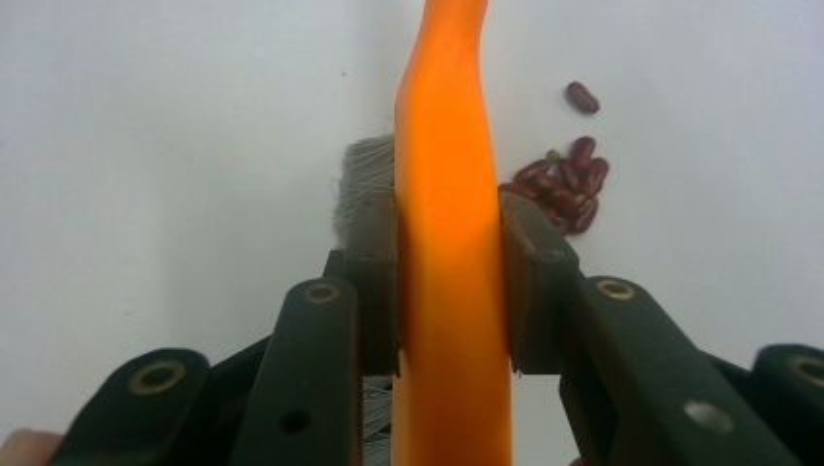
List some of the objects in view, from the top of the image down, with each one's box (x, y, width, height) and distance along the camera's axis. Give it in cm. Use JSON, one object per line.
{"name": "red kidney bean", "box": [566, 82, 35, 33], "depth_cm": 17.2}
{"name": "gray bristle brush", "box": [334, 134, 61, 332], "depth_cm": 16.3}
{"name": "red kidney bean", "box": [569, 136, 28, 33], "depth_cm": 16.3}
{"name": "red kidney bean", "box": [579, 157, 31, 41], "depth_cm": 15.9}
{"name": "red kidney bean", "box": [513, 159, 39, 25], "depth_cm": 16.1}
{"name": "red kidney bean", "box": [560, 159, 19, 33], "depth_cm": 16.0}
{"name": "red kidney bean", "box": [532, 173, 34, 21], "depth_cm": 16.0}
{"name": "red kidney bean", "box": [498, 183, 40, 17], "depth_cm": 15.8}
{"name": "red kidney bean", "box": [548, 190, 31, 26], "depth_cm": 15.8}
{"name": "red kidney bean", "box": [569, 198, 30, 37], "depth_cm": 15.6}

